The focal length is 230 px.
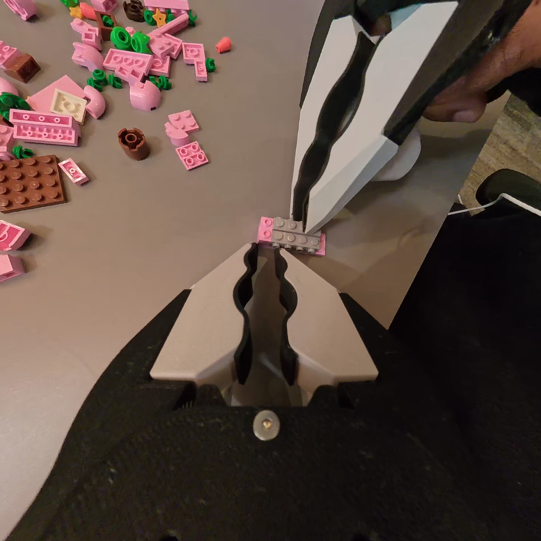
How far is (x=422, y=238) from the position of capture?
18.0cm

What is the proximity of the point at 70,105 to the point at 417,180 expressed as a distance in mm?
260

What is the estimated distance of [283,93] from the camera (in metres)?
0.188

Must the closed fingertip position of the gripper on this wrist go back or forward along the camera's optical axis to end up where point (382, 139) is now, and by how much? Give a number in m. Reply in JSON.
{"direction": "back", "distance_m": 0.056}

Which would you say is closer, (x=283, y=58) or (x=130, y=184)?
(x=130, y=184)

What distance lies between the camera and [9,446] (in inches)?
4.30

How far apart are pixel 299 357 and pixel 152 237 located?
121 millimetres

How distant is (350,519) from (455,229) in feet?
0.708

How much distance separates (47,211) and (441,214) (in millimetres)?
281

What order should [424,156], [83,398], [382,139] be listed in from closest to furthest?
[382,139] < [83,398] < [424,156]

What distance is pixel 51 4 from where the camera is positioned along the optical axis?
0.167 metres

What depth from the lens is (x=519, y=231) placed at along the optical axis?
15.1 cm

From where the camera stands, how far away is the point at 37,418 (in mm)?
114

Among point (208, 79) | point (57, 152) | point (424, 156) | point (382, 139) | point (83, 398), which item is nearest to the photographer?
point (382, 139)

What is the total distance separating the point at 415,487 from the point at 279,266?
9.8 centimetres

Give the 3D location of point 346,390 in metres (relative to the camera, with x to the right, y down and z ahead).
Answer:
(0.021, 0.032, 0.061)

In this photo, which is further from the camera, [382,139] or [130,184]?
[130,184]

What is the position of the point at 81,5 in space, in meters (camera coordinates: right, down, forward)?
(-0.135, -0.189, 0.162)

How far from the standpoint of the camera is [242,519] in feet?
0.126

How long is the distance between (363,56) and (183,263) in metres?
0.143

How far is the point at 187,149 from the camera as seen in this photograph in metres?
0.158

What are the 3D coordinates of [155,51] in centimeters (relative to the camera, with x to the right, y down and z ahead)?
(-8.3, -15.8, 16.4)

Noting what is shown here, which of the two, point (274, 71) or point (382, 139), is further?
point (274, 71)

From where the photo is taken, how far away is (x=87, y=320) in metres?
0.127

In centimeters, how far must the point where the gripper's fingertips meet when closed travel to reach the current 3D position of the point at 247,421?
11.3

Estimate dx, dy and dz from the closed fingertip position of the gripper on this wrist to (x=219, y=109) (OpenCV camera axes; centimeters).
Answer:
(-3.9, -10.8, 2.1)

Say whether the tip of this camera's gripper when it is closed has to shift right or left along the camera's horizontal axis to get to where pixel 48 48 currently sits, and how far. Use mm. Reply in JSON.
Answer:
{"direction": "left", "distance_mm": 155}
